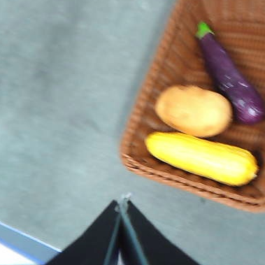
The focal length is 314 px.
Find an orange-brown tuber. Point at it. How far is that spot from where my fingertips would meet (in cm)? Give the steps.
Where the fingertips would meet: at (124, 206), depth: about 13.4 cm
Orange-brown tuber: at (193, 110), depth: about 36.6 cm
Ahead = object depth - fingertip depth = 36.6 - 13.4 = 23.2 cm
Right of the fingertips: about 7.9 cm
Down from the fingertips: about -6.7 cm
Straight-line distance = sqrt(ahead^2 + right^2 + down^2) = sqrt(23.2^2 + 7.9^2 + (-6.7)^2) = 25.4 cm
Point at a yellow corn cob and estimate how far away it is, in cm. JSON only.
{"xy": [201, 159], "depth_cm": 36.4}
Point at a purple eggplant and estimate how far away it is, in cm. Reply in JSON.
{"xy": [230, 80], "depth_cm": 38.1}
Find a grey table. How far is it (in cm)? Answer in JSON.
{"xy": [2, 83], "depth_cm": 56.6}
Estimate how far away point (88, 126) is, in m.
0.488
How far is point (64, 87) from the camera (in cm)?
52.2
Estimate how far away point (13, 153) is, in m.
0.514
